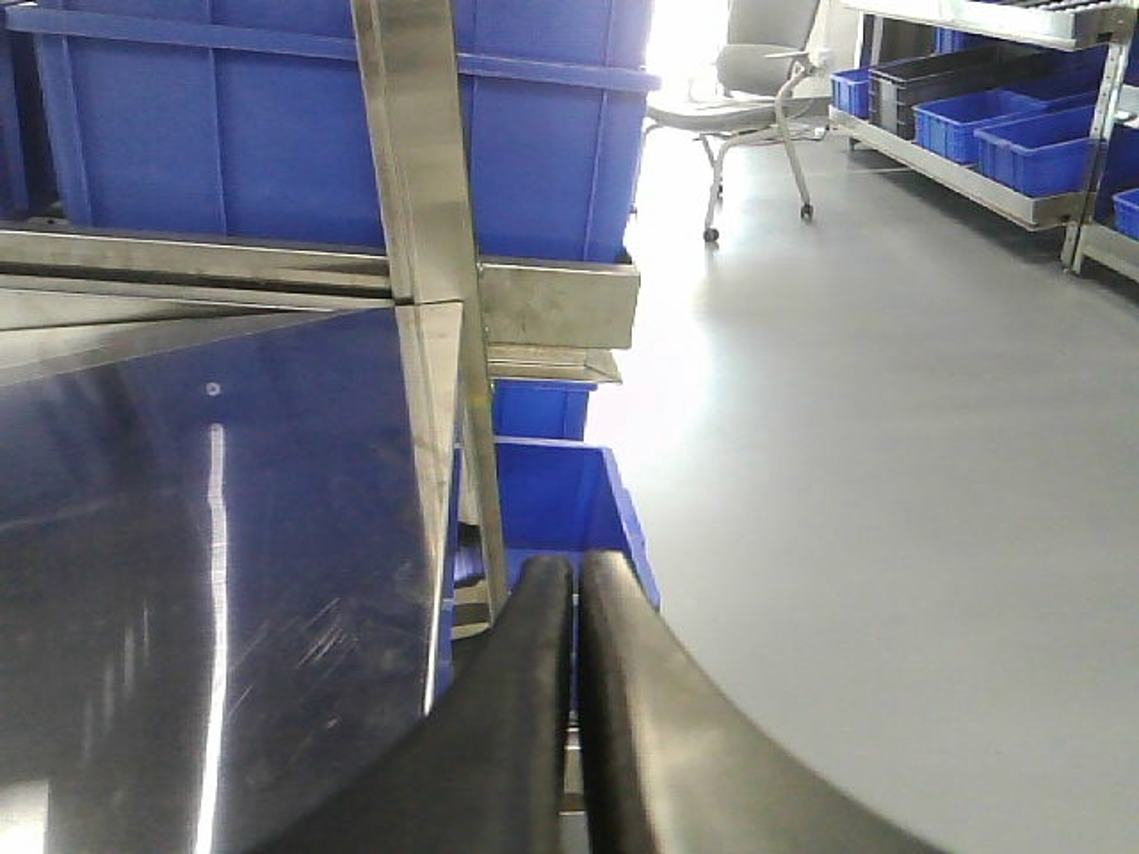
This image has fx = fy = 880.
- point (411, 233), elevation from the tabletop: 5.5 cm
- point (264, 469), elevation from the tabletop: 0.0 cm
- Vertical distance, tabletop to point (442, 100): 14.7 cm
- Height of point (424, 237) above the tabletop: 5.1 cm
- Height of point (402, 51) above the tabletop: 17.9 cm
